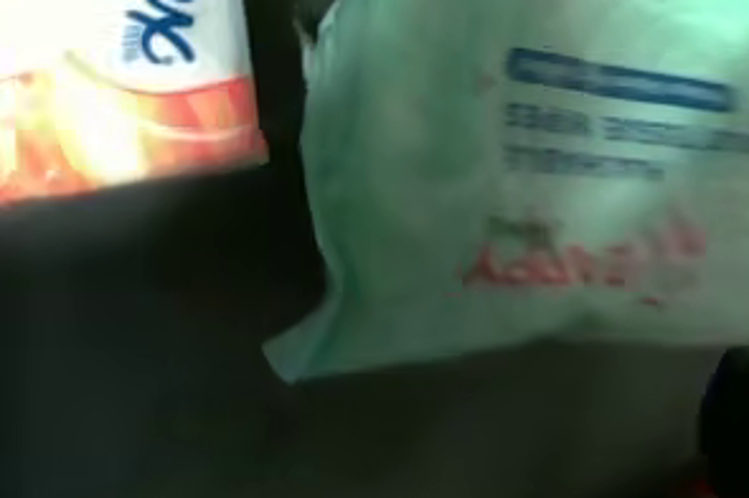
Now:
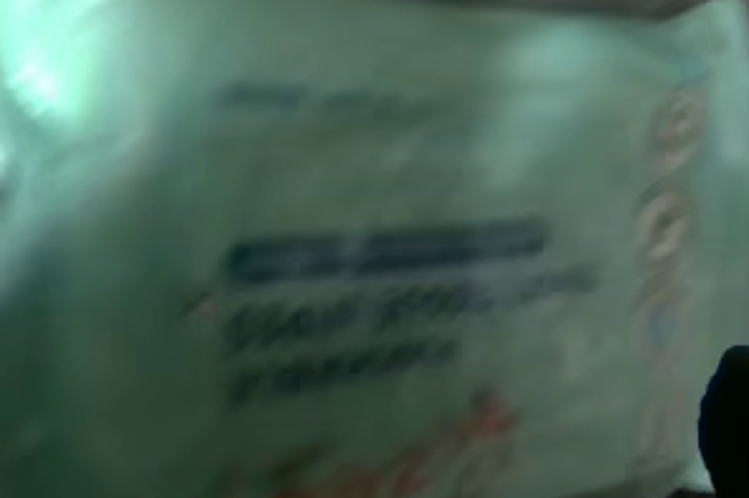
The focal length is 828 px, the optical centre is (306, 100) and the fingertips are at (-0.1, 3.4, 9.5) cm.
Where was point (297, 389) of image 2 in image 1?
[549, 170]
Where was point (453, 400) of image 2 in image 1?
[656, 215]
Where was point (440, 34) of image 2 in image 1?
out of view
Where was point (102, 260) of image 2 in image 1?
[414, 43]
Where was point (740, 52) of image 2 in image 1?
out of view
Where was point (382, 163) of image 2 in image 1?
[620, 11]
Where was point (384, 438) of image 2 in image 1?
[604, 230]
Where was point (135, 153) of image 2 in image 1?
out of view
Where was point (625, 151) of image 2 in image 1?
out of view
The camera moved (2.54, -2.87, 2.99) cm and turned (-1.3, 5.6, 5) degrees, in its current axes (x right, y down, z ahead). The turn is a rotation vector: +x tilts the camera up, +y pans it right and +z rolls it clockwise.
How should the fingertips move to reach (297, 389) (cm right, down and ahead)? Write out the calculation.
In image 1: (549, 170)
Lens distortion: small
Corrected for the turn = (549, 170) rotated by (1.3, -5.6, -5) degrees = (467, 132)
Disparity in y = 132 - 389 = -257 px
Pixels from centre = 132 - 100 = 32 px
Depth = (focal length × move down - pixels from centre × move ahead) / disparity = (828 × (-2.87) - 32 × 2.99) / (-257) = (-2376.36 - 95.68) / (-257) = -2472.04 / (-257) = 9.6 cm
Right of the camera = (x - centre x) × depth / focal length = (297 - 306) × 9.6 / 828 = -0.1 cm
Down from the camera = (y - centre y) × depth / focal length = (389 - 100) × 9.6 / 828 = 3.4 cm
From the fingertips = (right, down, depth) - fingertips = (-0.1, 3.4, 9.6) - (-0.1, 3.4, 9.5) = (0.0, 0.0, 0.1) cm
Would the fingertips close on that exact spot? yes
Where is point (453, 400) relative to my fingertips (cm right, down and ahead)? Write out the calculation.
In image 1: (656, 215)
Lens distortion: small
Corrected for the turn = (656, 215) rotated by (1.3, -5.6, -5) degrees = (571, 166)
Disparity in y = 166 - 400 = -234 px
Pixels from centre = 166 - 100 = 66 px
Depth = (focal length × move down - pixels from centre × move ahead) / disparity = (828 × (-2.87) - 66 × 2.99) / (-234) = (-2376.36 - 197.34) / (-234) = -2573.7 / (-234) = 11.0 cm
Right of the camera = (x - centre x) × depth / focal length = (453 - 306) × 11.0 / 828 = 2.0 cm
Down from the camera = (y - centre y) × depth / focal length = (400 - 100) × 11.0 / 828 = 4.0 cm
From the fingertips = (right, down, depth) - fingertips = (2.0, 4.0, 11.0) - (-0.1, 3.4, 9.5) = (2.1, 0.6, 1.5) cm
Would the fingertips close on that exact spot? maybe
